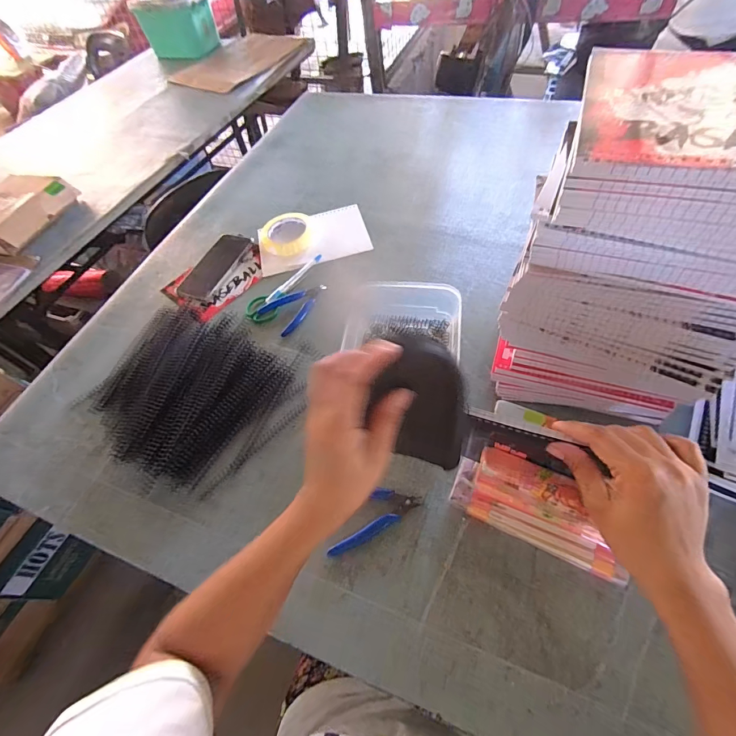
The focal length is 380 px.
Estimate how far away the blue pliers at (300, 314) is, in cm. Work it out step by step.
Edge pixels: (323, 285), (282, 337)
Actual span across the line of sight ≈ 11.3 cm
Span in pixels = √((323 − 282)² + (337 − 285)²) = 66 px
Depth = focal length × actual span / span in pixels = 380 × 11.3 / 66 = 65.1 cm
